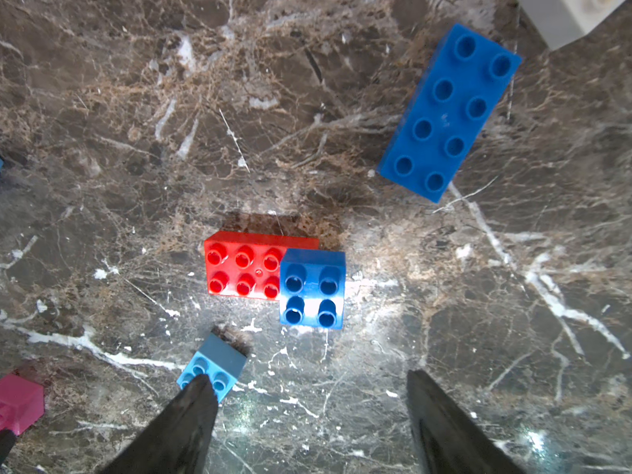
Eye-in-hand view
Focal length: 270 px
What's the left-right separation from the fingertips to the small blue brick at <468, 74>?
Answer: 2.6 in right.
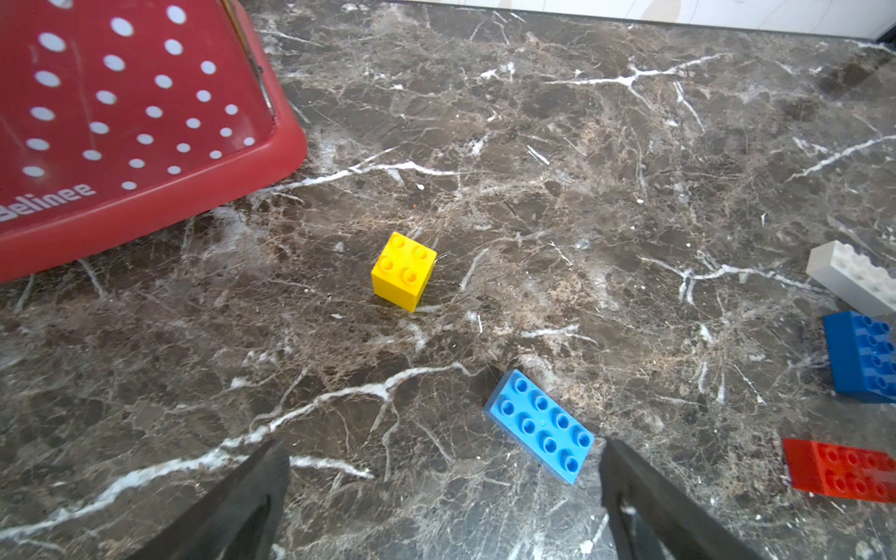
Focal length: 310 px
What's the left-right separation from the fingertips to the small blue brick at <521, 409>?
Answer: 1.9 in right.
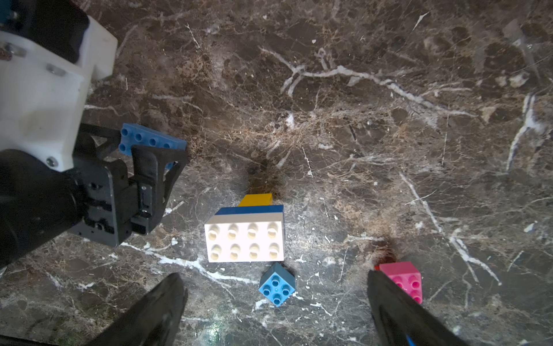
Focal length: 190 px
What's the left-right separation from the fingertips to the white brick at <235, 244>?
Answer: 1.3 in left.
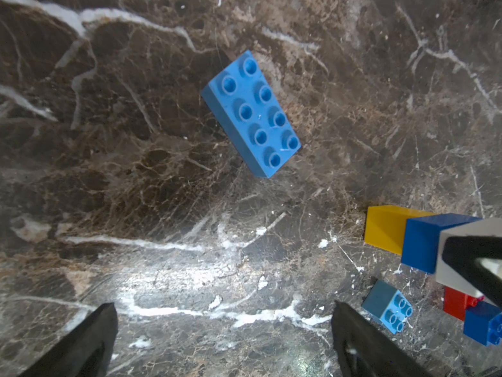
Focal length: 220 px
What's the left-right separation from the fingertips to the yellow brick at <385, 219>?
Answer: 5.3 in right.
